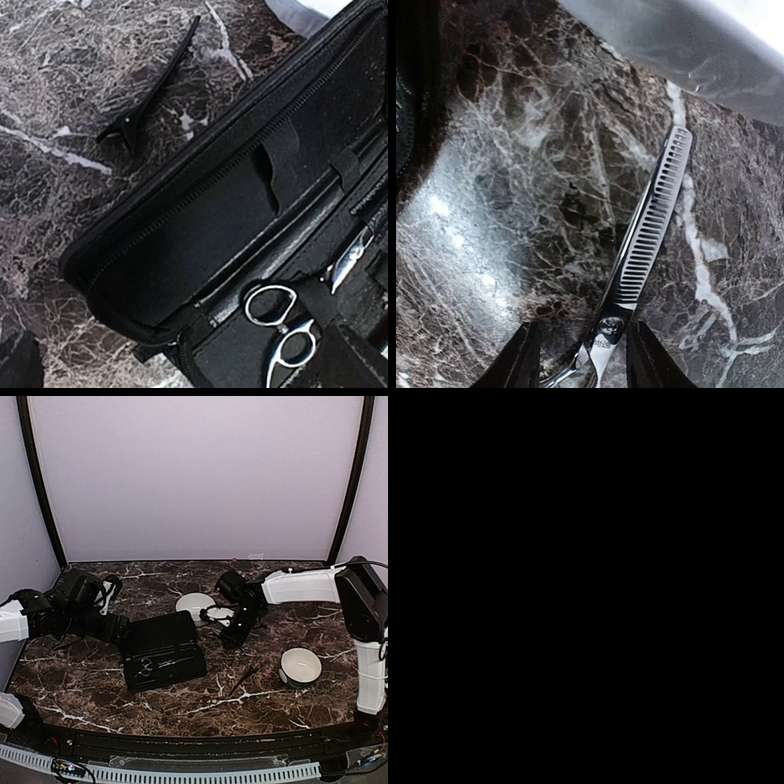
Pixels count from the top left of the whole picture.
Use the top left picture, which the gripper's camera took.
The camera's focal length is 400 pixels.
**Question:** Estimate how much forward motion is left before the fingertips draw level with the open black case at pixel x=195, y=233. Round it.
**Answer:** about 9 cm

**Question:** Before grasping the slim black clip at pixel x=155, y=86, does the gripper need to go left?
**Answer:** yes

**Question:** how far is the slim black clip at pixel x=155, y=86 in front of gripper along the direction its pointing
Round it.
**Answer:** about 18 cm

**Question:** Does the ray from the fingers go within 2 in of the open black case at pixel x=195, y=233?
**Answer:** yes

